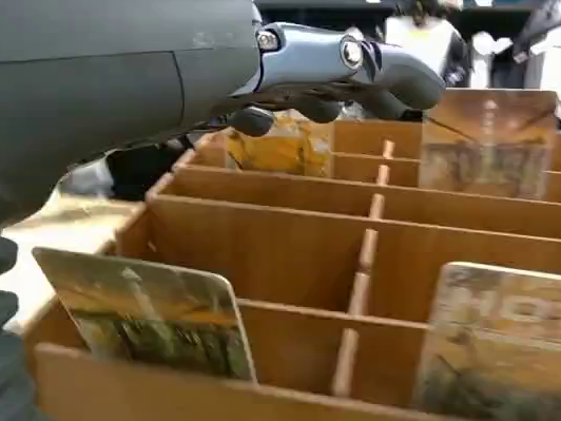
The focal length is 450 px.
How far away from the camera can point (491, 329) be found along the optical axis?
9.7cm

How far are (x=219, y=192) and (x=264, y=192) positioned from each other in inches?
0.80

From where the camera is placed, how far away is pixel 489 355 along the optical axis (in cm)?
10.2

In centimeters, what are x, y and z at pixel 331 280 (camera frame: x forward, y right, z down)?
(17.6, 2.0, 2.7)

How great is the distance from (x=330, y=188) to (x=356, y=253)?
1.28 inches

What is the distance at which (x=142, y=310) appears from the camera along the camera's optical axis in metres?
0.122

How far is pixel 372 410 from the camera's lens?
0.111 meters

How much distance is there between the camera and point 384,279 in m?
0.171

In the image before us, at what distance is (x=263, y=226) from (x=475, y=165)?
0.294 feet

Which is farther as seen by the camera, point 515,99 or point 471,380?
point 515,99

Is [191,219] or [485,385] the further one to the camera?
[191,219]

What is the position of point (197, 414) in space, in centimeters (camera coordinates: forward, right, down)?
(12.6, -2.3, 5.6)

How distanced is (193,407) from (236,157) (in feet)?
0.388

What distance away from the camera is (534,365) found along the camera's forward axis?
0.100 m

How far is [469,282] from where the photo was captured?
9.0cm

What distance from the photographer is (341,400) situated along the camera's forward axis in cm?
11.4

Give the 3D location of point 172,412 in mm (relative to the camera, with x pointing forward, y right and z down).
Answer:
(128, -30, 56)

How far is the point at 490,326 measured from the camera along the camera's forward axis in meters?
0.097

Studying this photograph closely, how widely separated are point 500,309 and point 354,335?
49mm

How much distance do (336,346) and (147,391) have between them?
56 millimetres
